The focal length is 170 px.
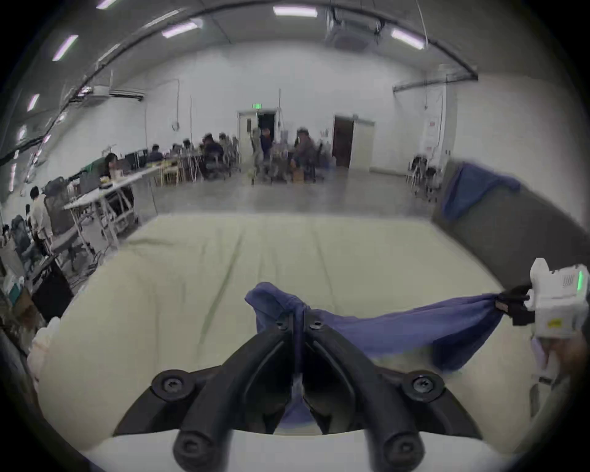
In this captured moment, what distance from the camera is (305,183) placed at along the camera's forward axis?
3779 mm

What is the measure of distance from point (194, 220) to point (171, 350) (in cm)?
77.1

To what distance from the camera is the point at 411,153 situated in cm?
607.1

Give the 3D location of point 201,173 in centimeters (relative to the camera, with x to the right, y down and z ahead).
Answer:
(-247.0, -166.1, 401.7)

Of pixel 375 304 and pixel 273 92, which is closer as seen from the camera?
pixel 375 304

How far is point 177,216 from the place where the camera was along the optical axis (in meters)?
0.953

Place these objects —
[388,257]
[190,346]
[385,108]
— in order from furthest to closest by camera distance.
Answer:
[385,108] > [388,257] > [190,346]

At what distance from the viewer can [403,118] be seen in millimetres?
5291

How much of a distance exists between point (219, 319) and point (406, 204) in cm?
385.5

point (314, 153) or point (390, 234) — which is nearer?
point (390, 234)

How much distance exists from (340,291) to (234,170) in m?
5.192

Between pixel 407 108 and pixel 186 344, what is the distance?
29.073ft

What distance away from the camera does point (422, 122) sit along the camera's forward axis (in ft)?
17.255

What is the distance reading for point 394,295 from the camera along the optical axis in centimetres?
48.7

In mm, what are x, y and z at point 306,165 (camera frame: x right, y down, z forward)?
(253, -1643, 3843)

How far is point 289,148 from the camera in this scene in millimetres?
3830

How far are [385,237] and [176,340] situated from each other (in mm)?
941

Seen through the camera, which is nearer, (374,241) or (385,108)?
(374,241)

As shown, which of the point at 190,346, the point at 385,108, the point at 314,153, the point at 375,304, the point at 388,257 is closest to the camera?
the point at 190,346

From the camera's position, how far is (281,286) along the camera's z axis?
52.0cm

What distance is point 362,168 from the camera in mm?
6524

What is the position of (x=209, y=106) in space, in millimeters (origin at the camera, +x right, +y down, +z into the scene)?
(-3270, -4955, 4906)

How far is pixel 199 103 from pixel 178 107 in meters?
1.026
